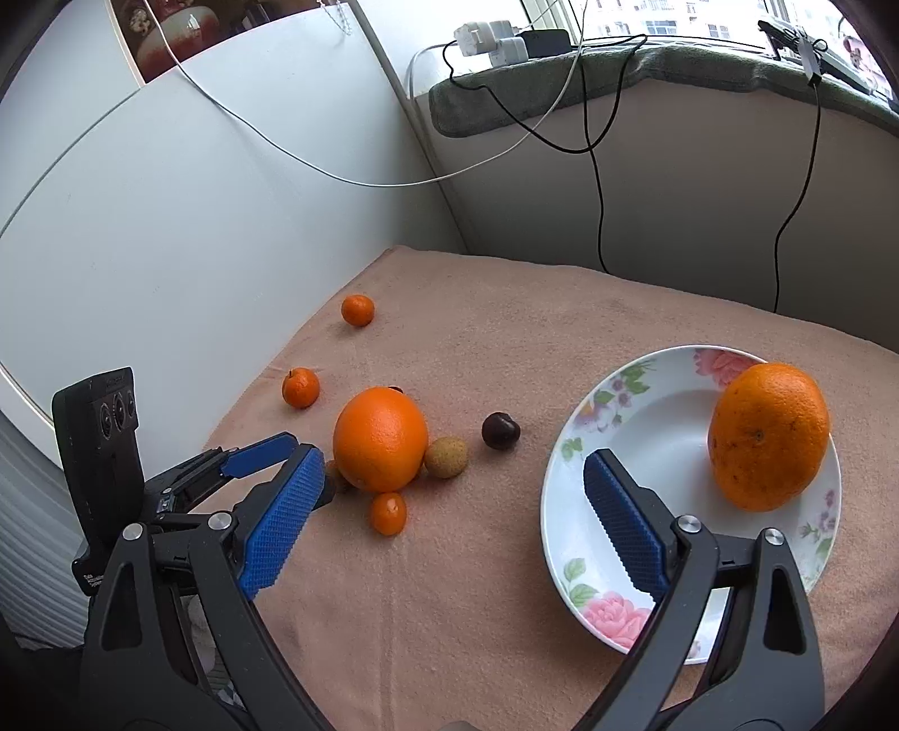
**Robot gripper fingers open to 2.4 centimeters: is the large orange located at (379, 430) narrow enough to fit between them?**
no

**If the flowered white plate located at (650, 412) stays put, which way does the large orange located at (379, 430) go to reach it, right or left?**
right

